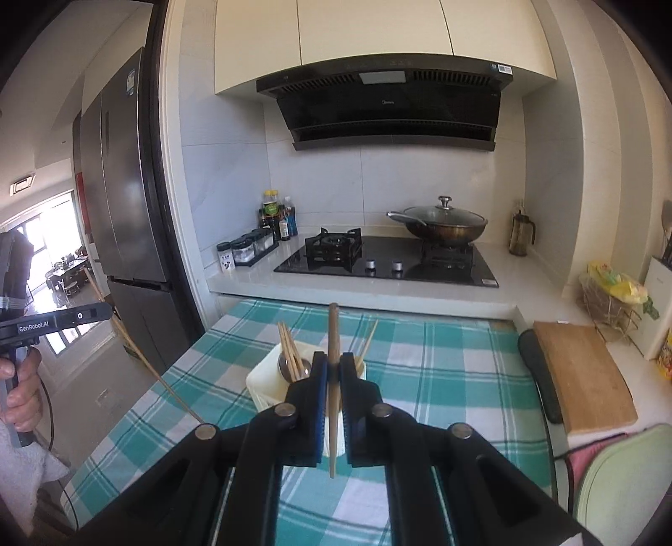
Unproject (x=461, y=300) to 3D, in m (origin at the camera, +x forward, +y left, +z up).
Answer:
(0.632, -0.348, -0.025)

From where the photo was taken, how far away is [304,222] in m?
1.291

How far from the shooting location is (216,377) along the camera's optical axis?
532mm

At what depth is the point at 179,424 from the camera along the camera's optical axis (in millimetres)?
406

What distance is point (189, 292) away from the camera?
2.823 ft

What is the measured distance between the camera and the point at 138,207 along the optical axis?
30.51 inches

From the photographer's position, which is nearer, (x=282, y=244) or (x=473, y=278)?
(x=473, y=278)

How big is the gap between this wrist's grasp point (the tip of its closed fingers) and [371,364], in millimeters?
443

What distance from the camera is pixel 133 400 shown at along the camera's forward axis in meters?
1.287

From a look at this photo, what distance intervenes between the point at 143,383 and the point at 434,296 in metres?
1.931

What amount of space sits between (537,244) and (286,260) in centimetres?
102.4

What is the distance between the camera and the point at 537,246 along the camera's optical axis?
0.788 metres

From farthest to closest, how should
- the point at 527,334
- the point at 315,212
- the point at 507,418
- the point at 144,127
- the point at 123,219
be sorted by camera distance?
the point at 315,212
the point at 123,219
the point at 144,127
the point at 527,334
the point at 507,418

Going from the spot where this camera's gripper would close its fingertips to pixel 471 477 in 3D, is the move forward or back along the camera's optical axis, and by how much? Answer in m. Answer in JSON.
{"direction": "back", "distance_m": 0.087}

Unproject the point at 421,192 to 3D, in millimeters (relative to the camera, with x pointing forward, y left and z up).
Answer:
(1056, -406, 441)

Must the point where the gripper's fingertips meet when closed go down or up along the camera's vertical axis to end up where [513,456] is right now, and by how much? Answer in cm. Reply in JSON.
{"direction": "down", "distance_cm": 24.3}

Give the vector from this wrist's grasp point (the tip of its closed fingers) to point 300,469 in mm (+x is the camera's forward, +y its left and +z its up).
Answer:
(210, 52, -249)

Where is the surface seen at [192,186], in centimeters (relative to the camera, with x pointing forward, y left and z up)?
(75.7, 48.5, 36.5)

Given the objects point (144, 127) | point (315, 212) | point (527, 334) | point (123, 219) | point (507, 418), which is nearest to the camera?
point (507, 418)

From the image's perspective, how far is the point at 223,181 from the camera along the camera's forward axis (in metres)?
0.906

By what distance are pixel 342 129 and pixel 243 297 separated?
78.5 centimetres

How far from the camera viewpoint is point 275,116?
3.487 feet

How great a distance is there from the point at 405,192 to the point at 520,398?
960 millimetres

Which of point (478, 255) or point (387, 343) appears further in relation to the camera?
point (478, 255)

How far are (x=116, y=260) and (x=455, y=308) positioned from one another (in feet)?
5.066

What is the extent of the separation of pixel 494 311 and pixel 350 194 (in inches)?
32.89

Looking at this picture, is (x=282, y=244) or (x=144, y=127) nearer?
(x=144, y=127)
